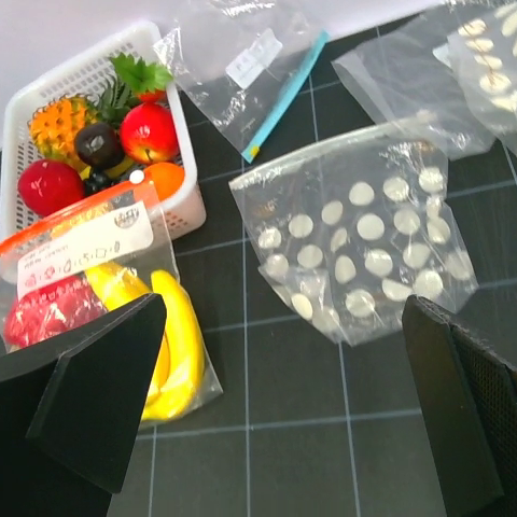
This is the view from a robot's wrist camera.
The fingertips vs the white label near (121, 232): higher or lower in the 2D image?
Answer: lower
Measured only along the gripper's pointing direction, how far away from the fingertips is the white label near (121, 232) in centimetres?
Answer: 21.5
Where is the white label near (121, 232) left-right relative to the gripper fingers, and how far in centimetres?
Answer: 17.1 to the left
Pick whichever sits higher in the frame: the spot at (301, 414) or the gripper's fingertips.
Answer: the gripper's fingertips
